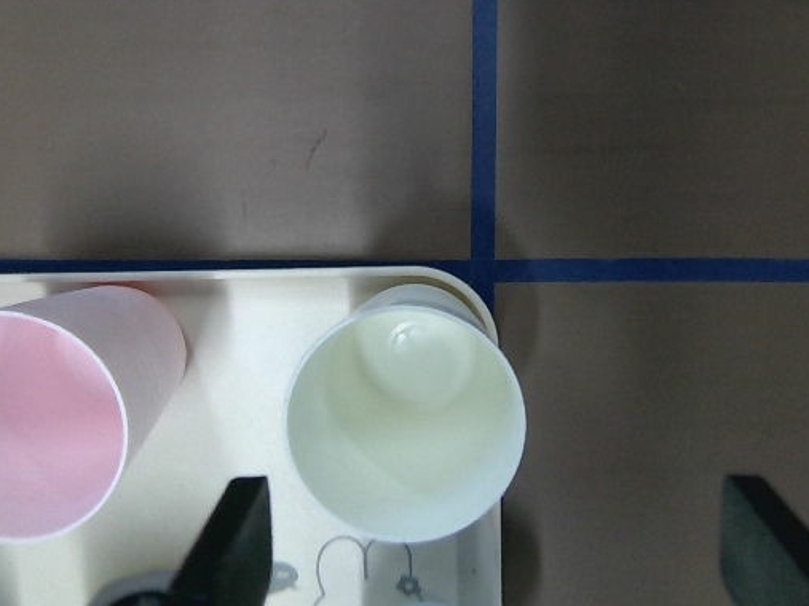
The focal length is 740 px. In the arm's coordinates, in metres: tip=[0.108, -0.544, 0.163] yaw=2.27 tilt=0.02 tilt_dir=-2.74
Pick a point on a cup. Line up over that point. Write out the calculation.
Cup: pixel (53, 386)
Where the gripper would land: (477, 333)
Gap right in the image ≈ -0.170 m
Gap up in the image ≈ -0.016 m
Image right, in the arm's axes = (cos(yaw), sin(yaw)) = (cos(2.27), sin(2.27)) = (-0.644, 0.765)
Image up, in the arm's axes = (-sin(yaw), cos(yaw)) = (-0.765, -0.644)
Move = gap right × image right + gap up × image up = -0.170 × (-0.644, 0.765) + (-0.016) × (-0.765, -0.644) = (0.122, -0.120) m
Target = tip + move = (0.108, -0.544) + (0.122, -0.120) = (0.230, -0.664) m
Length of the move = √(0.122² + (-0.120)²) = 0.171 m
Lined up to begin with (within 0.02 m)? 0.171 ≥ 0.02, so no
